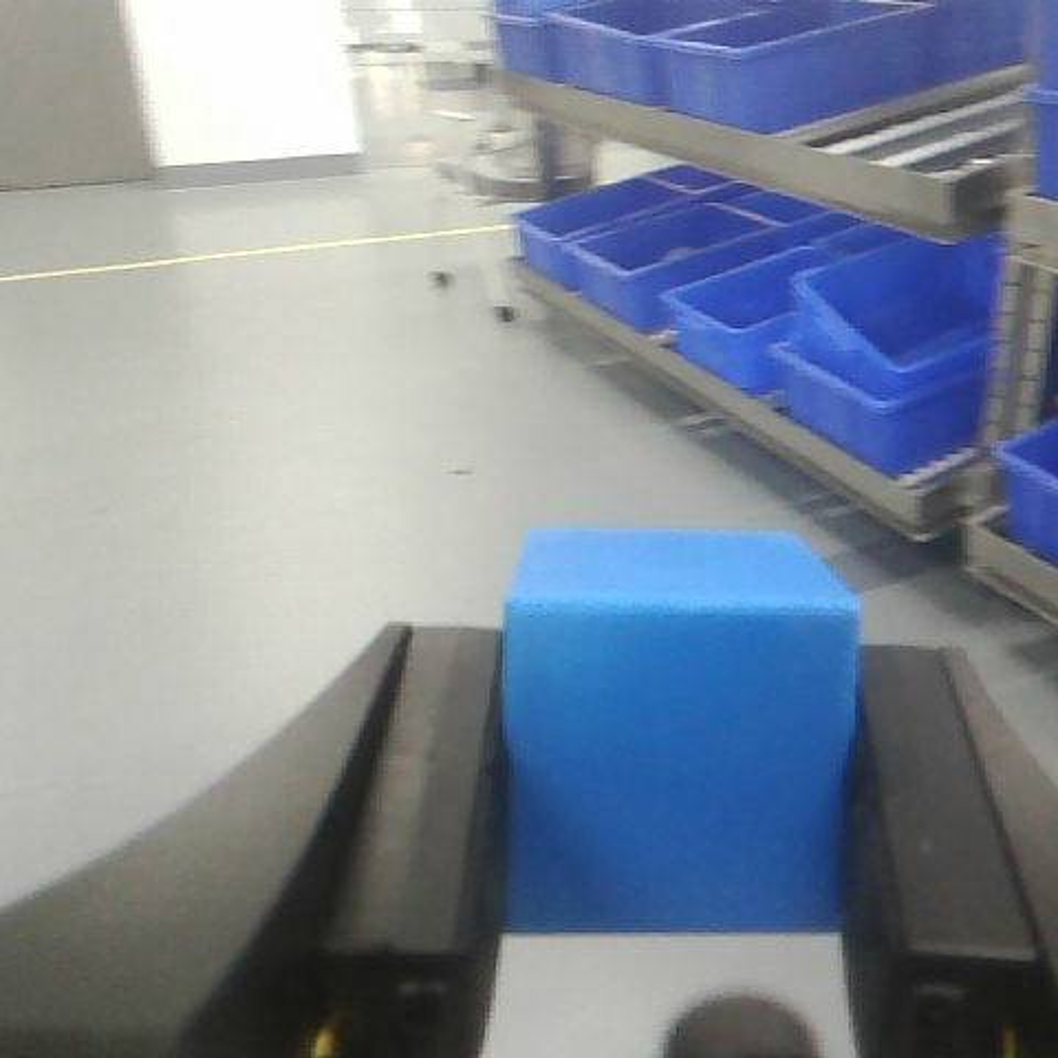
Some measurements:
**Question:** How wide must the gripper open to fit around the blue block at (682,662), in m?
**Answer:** roughly 0.033m

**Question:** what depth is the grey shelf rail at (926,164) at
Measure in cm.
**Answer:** It's 170.8cm away.

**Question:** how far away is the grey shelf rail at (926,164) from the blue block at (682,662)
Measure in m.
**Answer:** Around 1.740m.

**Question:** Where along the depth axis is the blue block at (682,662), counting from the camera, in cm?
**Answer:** 10.1cm.

